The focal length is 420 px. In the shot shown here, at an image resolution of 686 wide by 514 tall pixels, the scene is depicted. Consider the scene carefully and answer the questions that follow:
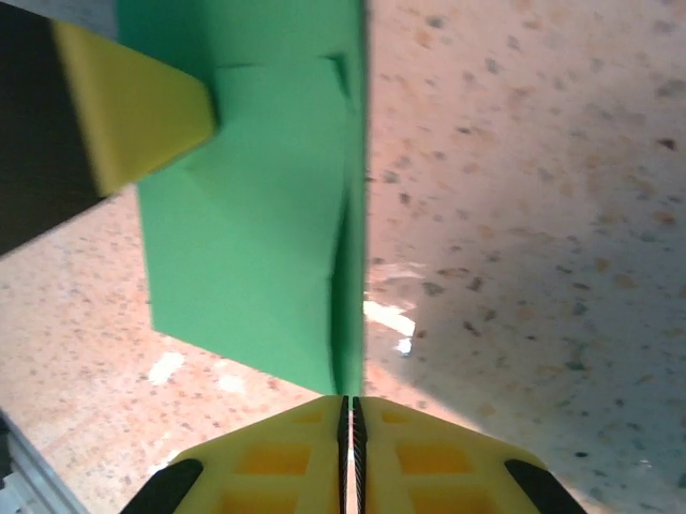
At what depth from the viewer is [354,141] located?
0.319 feet

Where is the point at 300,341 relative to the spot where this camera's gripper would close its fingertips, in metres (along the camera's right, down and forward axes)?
(-0.014, -0.012, 0.027)

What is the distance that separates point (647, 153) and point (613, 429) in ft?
0.170

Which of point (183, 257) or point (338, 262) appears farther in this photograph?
point (183, 257)

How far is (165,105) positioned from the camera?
0.101 meters

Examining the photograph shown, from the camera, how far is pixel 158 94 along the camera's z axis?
0.099 m

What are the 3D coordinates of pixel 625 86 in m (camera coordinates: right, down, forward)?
(0.046, -0.029, 0.068)

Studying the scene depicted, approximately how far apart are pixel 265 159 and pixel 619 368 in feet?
0.307

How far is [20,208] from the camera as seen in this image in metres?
0.084

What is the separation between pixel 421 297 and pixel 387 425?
3.2 centimetres

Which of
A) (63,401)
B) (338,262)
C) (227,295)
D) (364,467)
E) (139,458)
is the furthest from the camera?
(63,401)

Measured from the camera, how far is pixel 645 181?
0.069 meters

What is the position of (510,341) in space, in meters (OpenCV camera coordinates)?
(0.035, 0.017, 0.087)

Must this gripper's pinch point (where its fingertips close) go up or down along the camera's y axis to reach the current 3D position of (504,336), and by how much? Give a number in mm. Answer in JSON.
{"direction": "up", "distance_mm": 19}

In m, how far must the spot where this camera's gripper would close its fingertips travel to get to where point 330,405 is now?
0.013

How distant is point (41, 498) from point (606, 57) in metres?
0.404

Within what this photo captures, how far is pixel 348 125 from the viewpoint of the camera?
0.097 meters

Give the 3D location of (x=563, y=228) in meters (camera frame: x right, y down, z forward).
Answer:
(0.041, -0.006, 0.077)

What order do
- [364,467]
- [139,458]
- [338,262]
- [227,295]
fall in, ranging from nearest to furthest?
[364,467] → [338,262] → [227,295] → [139,458]

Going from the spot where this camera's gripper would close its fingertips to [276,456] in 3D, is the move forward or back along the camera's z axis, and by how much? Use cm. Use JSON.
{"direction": "back", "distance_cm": 2.3}

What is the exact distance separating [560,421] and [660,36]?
2.79 inches

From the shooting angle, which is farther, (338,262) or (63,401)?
(63,401)

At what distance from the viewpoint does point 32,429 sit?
0.907 ft

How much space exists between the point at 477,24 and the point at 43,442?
0.336 meters

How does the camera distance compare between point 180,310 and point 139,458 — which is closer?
point 180,310

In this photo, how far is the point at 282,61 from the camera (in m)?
0.103

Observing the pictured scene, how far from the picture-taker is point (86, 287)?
188mm
